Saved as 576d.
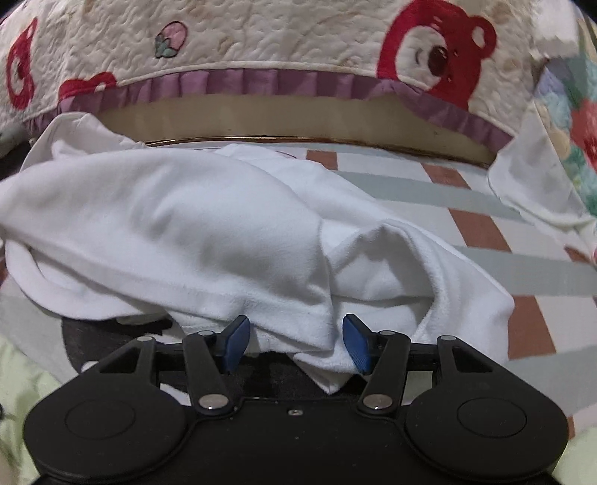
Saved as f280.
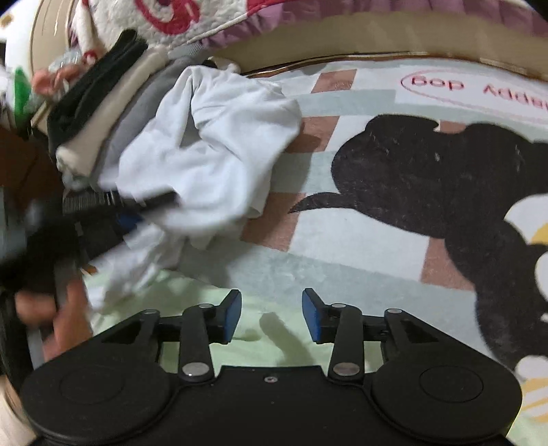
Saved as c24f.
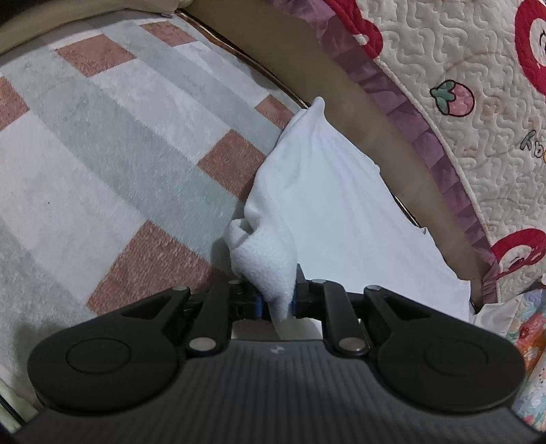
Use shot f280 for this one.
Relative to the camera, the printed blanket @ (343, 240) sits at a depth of 221 mm.
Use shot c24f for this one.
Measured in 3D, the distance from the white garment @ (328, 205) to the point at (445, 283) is 320 mm.
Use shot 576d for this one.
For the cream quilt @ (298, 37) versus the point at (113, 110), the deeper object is the point at (113, 110).
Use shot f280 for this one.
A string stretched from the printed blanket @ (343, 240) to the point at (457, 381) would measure 183 mm.
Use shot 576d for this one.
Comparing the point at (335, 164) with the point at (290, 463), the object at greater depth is the point at (335, 164).
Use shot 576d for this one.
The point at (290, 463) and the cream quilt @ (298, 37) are 453 mm apart.
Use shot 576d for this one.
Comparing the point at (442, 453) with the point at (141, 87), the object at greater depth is the point at (141, 87).
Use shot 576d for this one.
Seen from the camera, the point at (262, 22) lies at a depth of 300 mm.
